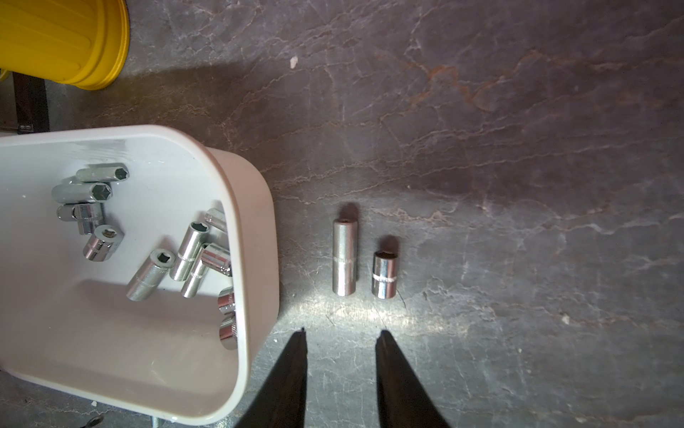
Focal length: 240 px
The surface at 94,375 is 56 mm above the table.
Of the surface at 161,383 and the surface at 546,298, the surface at 546,298 is lower.
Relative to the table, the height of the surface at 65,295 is 16 mm.
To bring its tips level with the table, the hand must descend 83 mm.
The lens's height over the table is 167 mm.
